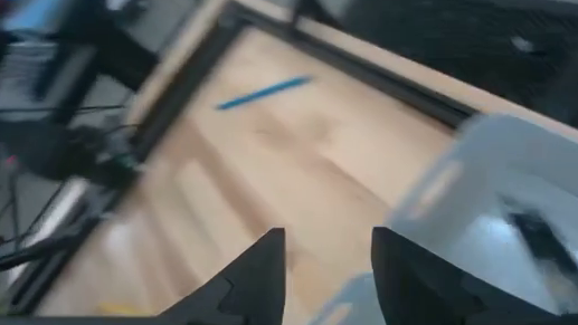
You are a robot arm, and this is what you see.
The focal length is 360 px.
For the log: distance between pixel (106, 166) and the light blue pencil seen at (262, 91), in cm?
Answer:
30.6 centimetres
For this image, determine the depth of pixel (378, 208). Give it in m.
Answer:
0.355 metres
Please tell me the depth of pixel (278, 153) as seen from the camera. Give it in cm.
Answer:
46.3 centimetres
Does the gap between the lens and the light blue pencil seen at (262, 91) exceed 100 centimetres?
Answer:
No
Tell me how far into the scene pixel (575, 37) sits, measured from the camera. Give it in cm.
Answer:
56.6 centimetres
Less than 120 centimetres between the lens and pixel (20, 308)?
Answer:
Yes
